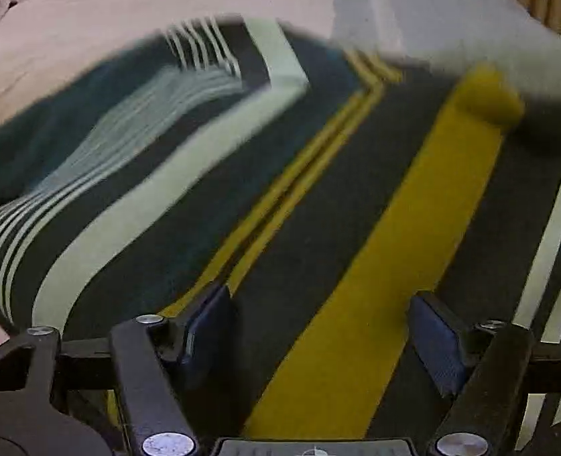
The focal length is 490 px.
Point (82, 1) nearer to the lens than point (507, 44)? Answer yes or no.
no

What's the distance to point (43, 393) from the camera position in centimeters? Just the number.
7.0

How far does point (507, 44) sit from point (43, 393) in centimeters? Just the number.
80.3

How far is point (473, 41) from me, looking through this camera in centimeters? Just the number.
71.9

